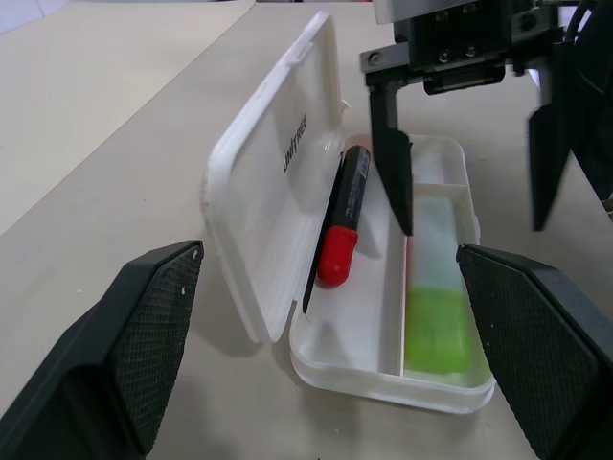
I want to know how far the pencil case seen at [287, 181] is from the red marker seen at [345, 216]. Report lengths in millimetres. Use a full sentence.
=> A string stretched from the pencil case seen at [287, 181] to the red marker seen at [345, 216] would measure 43 millimetres.
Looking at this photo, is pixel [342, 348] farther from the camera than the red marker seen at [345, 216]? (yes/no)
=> No.
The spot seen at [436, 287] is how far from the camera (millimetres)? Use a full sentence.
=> The scene depth at the spot seen at [436, 287] is 183 millimetres.
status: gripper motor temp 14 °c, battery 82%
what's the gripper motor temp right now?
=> 14 °c
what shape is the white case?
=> it's a rectangle with rounded corners.
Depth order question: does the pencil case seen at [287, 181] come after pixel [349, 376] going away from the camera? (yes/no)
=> Yes.
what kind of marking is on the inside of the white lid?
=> dark printed lettering
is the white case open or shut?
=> the white case is open, with its lid standing up.
